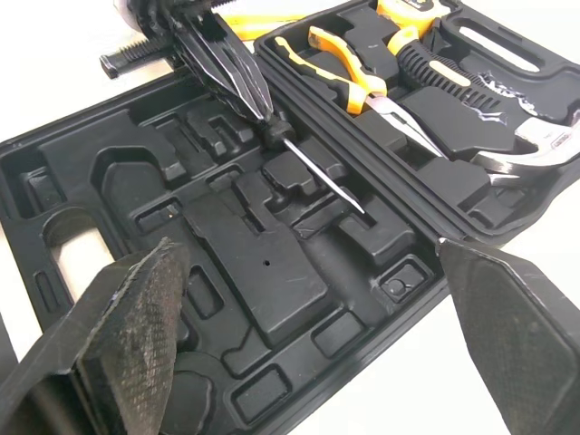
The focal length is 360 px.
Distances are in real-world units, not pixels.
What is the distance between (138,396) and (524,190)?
22.9 cm

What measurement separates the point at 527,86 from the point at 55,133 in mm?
327

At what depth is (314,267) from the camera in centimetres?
18.7

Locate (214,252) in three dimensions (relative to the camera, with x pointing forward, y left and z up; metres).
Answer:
(0.186, 0.039, -0.019)

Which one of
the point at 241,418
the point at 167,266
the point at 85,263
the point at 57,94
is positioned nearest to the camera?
the point at 167,266

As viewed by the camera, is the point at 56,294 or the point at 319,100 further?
the point at 319,100

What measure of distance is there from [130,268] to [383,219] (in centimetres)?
15.1

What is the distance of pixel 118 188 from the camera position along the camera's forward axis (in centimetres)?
22.2

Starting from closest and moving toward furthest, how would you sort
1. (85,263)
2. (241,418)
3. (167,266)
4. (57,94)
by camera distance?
1. (167,266)
2. (241,418)
3. (85,263)
4. (57,94)

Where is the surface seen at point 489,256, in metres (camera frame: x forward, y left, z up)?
(0.076, -0.043, -0.009)

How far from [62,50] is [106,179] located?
0.182 metres

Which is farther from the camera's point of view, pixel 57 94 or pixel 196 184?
pixel 57 94

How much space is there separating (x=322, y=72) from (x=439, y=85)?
85mm

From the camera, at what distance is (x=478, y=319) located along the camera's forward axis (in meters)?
0.079

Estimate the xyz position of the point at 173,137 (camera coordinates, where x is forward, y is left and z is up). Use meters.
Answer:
(0.242, 0.078, 0.053)

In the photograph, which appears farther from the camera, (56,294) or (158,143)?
(158,143)

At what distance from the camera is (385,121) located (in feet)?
0.766

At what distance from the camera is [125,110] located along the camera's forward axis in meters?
0.242

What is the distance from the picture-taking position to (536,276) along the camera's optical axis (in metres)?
0.067

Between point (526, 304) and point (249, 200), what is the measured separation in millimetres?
158

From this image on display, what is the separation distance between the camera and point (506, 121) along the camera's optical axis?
0.231 m

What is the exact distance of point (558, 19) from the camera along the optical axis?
0.331m

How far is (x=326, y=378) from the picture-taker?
147 mm
